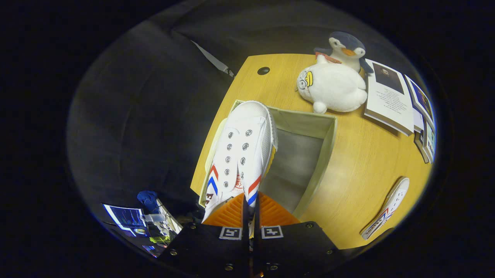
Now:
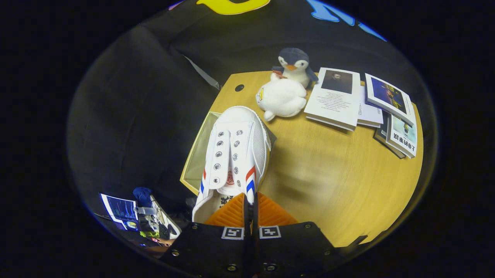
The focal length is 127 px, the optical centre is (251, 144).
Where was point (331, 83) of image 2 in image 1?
[383, 78]
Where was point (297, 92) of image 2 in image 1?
[357, 83]
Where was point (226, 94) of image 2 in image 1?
[246, 78]
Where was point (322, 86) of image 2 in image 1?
[377, 80]
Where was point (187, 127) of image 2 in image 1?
[195, 121]
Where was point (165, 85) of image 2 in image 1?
[166, 72]
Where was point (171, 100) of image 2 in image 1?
[175, 89]
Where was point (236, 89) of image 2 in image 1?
[259, 73]
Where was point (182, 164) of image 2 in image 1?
[190, 163]
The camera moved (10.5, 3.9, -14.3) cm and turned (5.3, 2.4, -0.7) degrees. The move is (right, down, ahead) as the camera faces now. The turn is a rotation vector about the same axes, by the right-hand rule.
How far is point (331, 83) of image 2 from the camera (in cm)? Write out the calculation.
In image 1: (383, 78)
Lens distortion: too large to triangulate
Depth by eye ≈ 32.5 cm
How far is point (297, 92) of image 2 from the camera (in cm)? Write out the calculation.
In image 1: (357, 83)
Lens distortion: too large to triangulate
Depth by eye ≈ 35.6 cm
